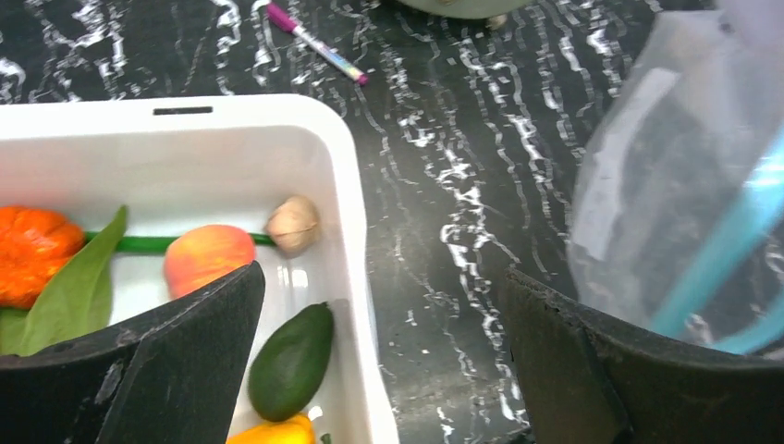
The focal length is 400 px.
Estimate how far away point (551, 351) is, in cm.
10.1
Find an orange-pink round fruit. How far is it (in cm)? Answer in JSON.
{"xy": [214, 249], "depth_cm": 30.7}
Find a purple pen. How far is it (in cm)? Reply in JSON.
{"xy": [314, 45], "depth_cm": 45.0}
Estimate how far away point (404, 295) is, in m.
0.40
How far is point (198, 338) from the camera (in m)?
0.10
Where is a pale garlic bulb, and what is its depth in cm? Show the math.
Location: (292, 224)
Endpoints: (280, 206), (310, 243)
Span in pixels = √((310 - 280)² + (243 - 206)²) = 48 px
True span ≈ 4.3 cm
Depth = focal length × true span / span in pixels = 400 × 4.3 / 48 = 35.8 cm
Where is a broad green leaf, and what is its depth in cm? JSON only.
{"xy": [69, 314], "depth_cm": 30.3}
